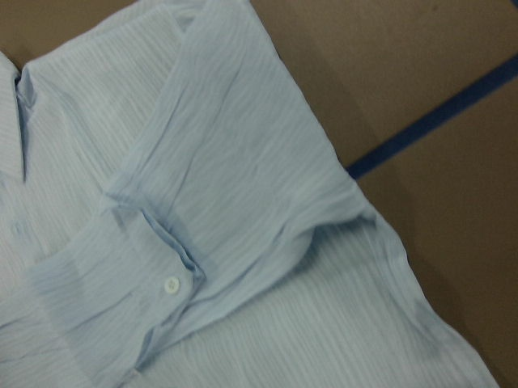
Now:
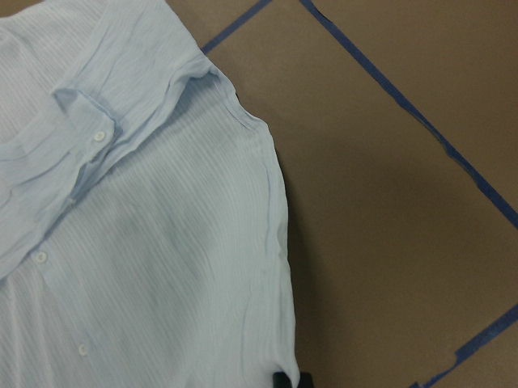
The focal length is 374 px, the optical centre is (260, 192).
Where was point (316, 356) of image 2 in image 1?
out of view
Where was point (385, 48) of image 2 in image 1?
out of view
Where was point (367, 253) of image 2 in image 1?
out of view
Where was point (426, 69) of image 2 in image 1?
out of view
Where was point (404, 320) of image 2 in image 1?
out of view
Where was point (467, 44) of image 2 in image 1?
out of view
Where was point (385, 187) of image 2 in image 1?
out of view
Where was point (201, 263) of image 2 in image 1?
out of view
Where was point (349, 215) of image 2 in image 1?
out of view
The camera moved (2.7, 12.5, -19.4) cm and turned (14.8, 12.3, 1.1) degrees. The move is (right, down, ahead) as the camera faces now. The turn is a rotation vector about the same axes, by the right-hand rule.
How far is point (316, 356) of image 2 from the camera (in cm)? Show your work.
In image 1: out of view, so can't triangulate
Depth ≈ 34.8 cm
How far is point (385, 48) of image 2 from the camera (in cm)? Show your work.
In image 1: out of view, so can't triangulate
Depth ≈ 39.5 cm
